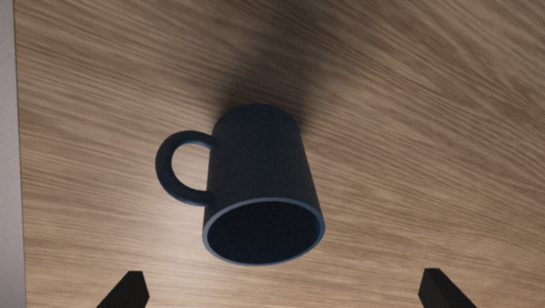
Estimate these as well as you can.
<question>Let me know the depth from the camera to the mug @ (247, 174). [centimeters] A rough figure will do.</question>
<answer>Roughly 17 cm from the viewpoint.</answer>
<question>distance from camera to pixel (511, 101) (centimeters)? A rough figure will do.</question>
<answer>25 cm.</answer>
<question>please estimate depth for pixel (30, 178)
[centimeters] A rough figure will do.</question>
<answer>The depth is 26 cm.</answer>
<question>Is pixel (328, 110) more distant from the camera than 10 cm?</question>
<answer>Yes.</answer>
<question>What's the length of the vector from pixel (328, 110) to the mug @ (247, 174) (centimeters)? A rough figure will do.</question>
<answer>About 10 cm apart.</answer>
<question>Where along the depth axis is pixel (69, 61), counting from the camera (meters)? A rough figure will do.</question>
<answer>Somewhere near 0.19 m.</answer>
